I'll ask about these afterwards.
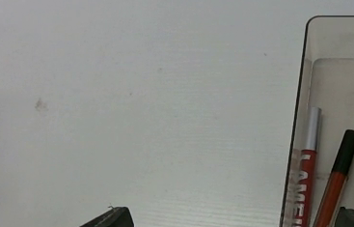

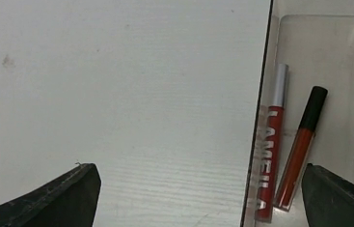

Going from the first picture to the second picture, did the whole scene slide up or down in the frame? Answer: Up.
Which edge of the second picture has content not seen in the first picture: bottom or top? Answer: Bottom.
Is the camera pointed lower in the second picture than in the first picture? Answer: Yes.
